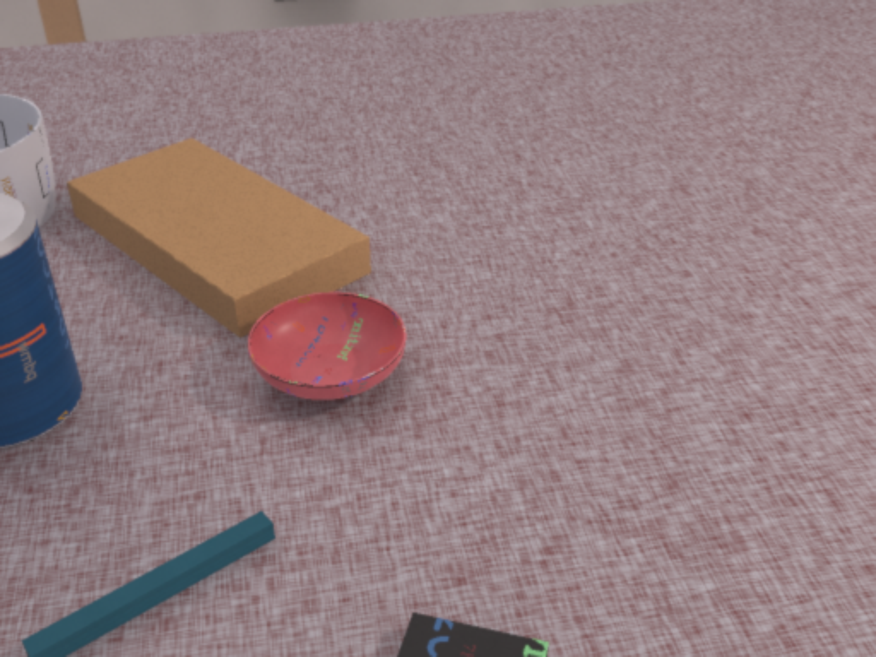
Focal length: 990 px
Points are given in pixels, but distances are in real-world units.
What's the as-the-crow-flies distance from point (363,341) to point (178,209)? Roughly 16.9 centimetres.
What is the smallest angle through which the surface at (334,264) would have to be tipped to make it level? Roughly 89°.
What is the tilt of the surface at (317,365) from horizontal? Roughly 0°.
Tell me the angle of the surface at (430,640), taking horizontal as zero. Roughly 0°.
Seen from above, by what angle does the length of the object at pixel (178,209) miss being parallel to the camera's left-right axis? Roughly 46°.
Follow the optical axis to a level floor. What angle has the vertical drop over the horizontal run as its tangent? Roughly 36°.
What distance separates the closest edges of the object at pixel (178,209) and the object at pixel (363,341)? Roughly 1.8 centimetres.
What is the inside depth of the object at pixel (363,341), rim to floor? Roughly 2.2 centimetres.
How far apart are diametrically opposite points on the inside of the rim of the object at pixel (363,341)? Roughly 8.2 centimetres.
